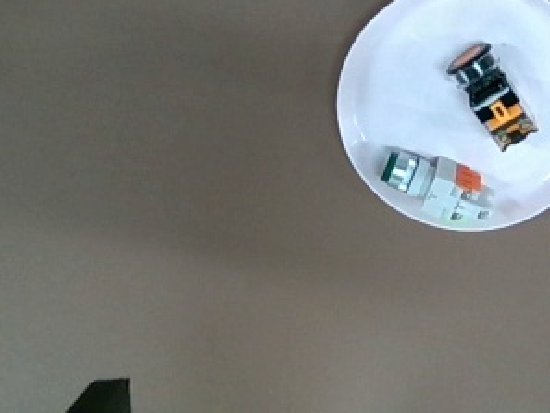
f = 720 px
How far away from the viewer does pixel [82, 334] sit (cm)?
approx. 67.3 centimeters
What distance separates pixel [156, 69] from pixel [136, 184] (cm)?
approx. 9.8 centimeters
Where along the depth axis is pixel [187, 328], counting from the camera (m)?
approx. 0.641 meters
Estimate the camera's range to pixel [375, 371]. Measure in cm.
approx. 61.4 centimeters
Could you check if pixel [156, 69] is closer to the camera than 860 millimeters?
yes
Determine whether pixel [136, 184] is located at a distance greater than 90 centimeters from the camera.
no
